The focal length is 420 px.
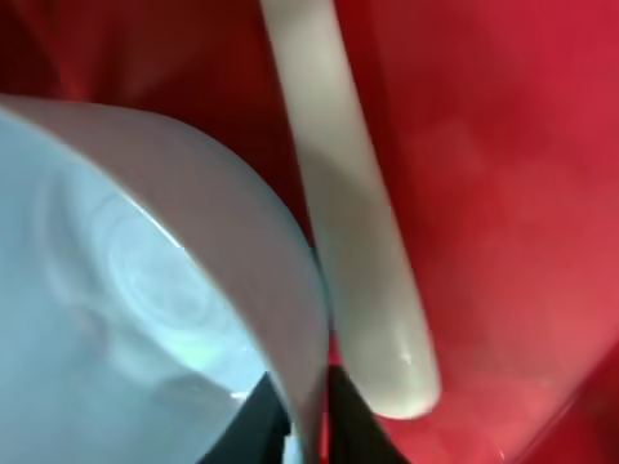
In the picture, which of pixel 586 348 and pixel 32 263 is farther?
pixel 32 263

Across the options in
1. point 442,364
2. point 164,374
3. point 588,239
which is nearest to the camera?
point 588,239

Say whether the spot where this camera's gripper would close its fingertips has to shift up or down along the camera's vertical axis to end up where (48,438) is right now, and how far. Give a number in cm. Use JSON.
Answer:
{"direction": "down", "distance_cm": 2.7}

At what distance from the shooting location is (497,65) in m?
0.074

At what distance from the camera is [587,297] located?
0.277ft

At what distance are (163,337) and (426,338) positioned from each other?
8.1 cm

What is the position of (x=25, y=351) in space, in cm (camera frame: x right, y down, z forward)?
(-8.5, 3.6, 12.3)

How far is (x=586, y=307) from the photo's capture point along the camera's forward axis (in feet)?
0.280

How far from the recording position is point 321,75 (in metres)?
0.084

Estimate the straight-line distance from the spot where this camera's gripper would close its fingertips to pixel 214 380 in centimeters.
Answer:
4.9

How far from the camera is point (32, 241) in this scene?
0.120 metres

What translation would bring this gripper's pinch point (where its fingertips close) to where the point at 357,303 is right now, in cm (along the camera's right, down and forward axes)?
(1.3, -1.8, 0.3)

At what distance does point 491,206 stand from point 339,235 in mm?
32

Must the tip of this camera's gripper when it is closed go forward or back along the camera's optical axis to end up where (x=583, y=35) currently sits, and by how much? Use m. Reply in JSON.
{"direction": "back", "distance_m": 0.027}

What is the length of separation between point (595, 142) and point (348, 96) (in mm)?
45

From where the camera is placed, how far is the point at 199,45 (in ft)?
0.305

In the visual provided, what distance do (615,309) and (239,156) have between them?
0.087 m

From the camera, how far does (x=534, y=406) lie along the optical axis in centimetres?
9.9

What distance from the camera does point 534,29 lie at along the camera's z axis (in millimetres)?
70

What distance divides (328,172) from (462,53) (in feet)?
0.111

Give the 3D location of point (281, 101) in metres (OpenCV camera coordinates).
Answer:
(-0.006, -0.029, 0.093)

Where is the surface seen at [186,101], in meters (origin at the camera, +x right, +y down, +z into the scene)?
(-0.030, -0.032, 0.101)

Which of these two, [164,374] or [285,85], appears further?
[164,374]

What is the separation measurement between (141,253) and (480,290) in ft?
0.299

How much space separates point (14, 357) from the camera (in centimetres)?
12.2

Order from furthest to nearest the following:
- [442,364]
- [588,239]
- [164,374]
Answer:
[164,374]
[442,364]
[588,239]

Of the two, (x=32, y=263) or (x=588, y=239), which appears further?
(x=32, y=263)
